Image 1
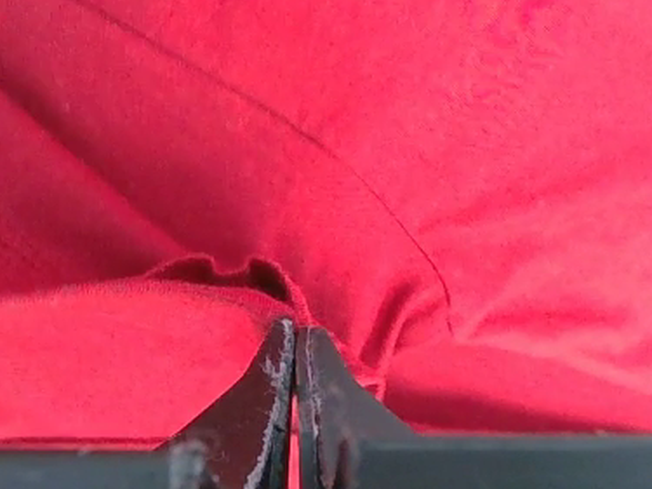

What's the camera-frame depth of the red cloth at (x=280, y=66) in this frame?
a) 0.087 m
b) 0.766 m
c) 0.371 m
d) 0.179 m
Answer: d) 0.179 m
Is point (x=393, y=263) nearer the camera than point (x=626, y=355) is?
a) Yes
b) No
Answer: a) Yes
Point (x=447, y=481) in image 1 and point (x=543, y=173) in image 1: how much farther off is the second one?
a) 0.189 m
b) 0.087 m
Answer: a) 0.189 m
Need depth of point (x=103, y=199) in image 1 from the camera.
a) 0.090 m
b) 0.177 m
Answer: b) 0.177 m
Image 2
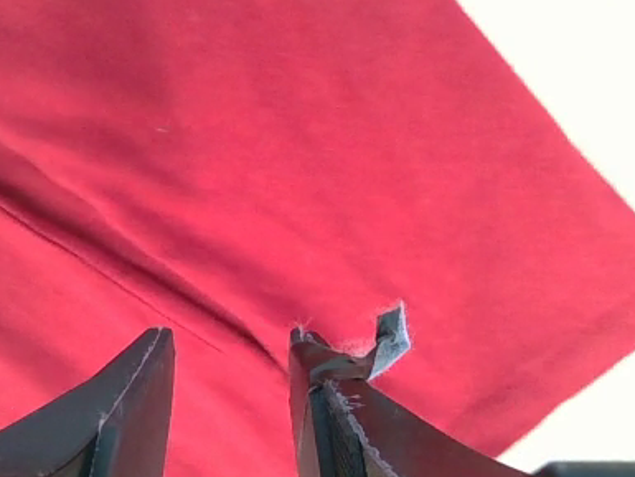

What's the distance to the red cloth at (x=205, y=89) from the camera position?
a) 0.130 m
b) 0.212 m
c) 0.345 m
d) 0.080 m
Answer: b) 0.212 m
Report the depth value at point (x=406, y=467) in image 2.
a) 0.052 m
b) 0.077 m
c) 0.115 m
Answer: b) 0.077 m
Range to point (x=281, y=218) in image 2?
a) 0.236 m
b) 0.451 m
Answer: a) 0.236 m
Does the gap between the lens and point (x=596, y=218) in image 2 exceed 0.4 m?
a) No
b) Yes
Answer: a) No
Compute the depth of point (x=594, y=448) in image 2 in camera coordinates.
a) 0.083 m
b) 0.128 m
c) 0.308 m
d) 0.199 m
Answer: c) 0.308 m
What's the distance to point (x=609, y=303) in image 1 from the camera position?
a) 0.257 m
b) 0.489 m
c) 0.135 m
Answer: a) 0.257 m
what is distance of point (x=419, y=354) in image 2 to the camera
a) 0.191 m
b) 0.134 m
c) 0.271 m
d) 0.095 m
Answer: c) 0.271 m
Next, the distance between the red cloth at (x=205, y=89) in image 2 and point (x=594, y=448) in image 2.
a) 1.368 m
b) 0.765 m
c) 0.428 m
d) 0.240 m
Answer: d) 0.240 m
